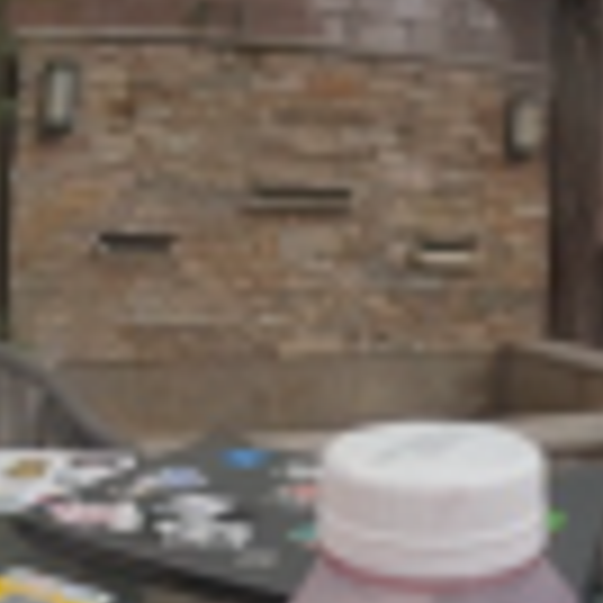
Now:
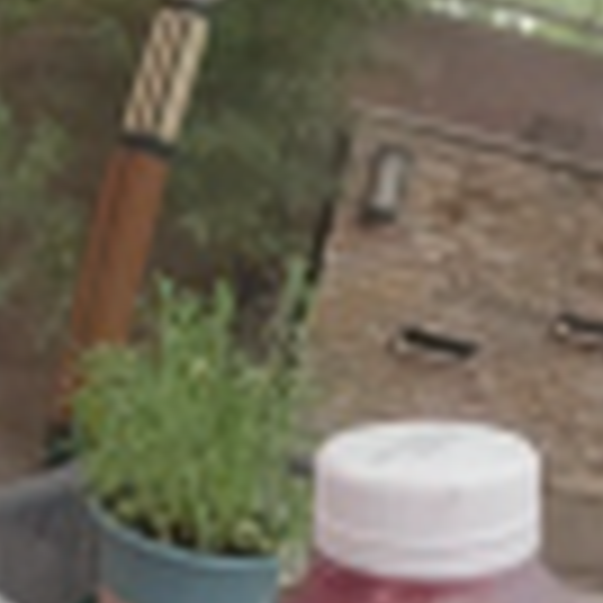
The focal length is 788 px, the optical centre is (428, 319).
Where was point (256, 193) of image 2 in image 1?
out of view
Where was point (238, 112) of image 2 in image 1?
out of view
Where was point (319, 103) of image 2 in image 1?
out of view
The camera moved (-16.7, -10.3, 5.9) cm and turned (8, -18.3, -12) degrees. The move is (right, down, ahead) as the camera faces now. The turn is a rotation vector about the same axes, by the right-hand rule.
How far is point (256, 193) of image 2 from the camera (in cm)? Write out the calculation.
Same point in image 1: out of view, so can't triangulate
Estimated depth ≈ 273.4 cm
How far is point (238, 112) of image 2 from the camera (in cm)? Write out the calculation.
Same point in image 1: out of view, so can't triangulate
Estimated depth ≈ 269.4 cm
